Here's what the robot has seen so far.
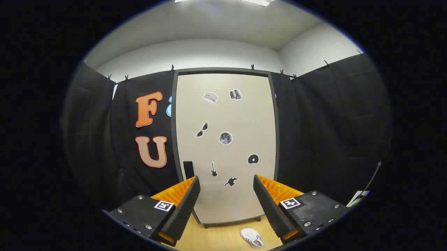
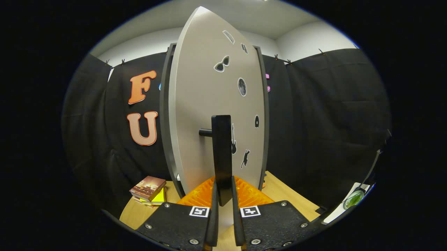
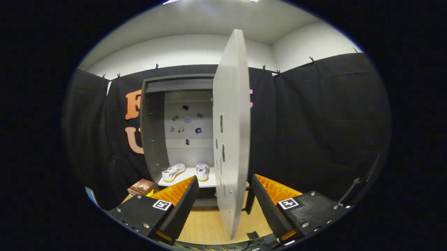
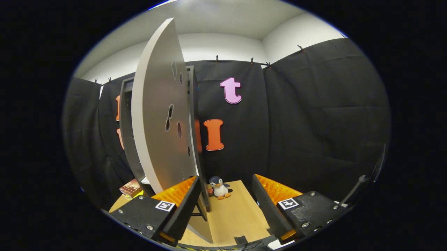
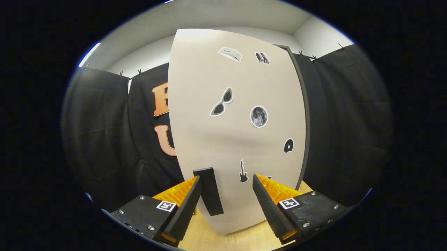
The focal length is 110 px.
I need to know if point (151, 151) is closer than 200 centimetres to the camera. Yes.
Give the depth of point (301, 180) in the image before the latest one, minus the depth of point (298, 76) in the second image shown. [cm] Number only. -17.4
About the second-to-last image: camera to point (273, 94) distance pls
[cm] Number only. 93.6
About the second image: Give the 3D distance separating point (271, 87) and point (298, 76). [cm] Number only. 37.4
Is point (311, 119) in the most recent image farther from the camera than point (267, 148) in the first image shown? Yes.
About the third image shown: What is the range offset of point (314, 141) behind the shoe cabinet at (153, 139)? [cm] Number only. 16.9
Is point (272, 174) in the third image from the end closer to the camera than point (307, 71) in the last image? No.
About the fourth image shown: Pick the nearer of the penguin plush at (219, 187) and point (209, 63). penguin plush at (219, 187)
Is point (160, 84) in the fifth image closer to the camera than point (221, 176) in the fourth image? Yes.
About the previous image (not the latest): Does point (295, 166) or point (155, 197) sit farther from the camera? point (295, 166)
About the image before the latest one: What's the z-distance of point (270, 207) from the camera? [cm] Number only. 7.1
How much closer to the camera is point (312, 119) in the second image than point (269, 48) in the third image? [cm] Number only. 41.6
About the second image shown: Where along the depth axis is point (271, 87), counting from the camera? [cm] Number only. 93.6
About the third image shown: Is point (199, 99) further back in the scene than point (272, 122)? No.
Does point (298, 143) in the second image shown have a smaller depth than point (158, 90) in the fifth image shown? No.
